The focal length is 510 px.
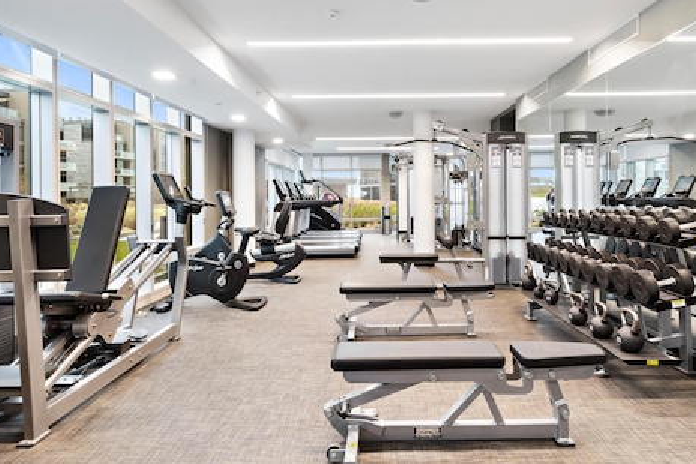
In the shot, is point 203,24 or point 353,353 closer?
point 353,353

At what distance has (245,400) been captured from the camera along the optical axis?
296 centimetres

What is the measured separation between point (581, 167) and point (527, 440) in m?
3.85

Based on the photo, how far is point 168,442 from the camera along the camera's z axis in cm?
248

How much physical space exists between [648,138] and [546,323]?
1787 millimetres

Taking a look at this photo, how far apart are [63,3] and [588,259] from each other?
13.2ft

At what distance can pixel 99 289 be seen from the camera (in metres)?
3.05

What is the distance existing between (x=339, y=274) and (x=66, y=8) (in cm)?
528

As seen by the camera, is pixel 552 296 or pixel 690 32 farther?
pixel 552 296

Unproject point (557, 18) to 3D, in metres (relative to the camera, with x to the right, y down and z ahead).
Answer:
(1.88, -1.91, 4.38)

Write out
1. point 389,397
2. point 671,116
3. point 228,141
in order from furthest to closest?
point 228,141 > point 671,116 > point 389,397

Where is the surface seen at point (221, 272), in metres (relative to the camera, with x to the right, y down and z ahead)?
(-1.26, 0.39, 5.22)

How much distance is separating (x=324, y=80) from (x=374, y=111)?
255cm

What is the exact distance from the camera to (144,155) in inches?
262

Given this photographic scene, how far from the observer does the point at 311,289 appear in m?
6.59

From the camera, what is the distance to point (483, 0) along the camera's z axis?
398 centimetres

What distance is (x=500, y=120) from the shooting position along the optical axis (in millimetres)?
9917

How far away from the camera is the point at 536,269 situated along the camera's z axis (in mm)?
6117

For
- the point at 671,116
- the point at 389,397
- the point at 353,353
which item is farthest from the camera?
the point at 671,116

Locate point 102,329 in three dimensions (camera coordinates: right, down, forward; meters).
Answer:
(-1.42, 0.56, 3.11)

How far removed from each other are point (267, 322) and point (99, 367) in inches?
67.0

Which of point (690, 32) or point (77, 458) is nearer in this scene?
point (77, 458)

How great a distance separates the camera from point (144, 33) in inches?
155
